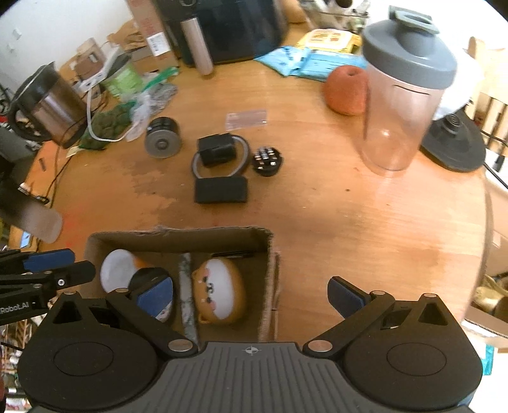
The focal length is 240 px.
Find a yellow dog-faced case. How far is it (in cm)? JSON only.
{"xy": [219, 291], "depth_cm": 21.6}
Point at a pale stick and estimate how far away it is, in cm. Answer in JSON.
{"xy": [186, 286], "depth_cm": 26.8}
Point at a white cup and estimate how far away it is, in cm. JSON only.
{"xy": [116, 270], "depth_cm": 23.8}
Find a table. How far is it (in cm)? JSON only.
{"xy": [349, 222], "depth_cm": 25.7}
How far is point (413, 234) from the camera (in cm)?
23.0
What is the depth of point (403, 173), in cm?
26.0
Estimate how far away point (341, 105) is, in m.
0.297
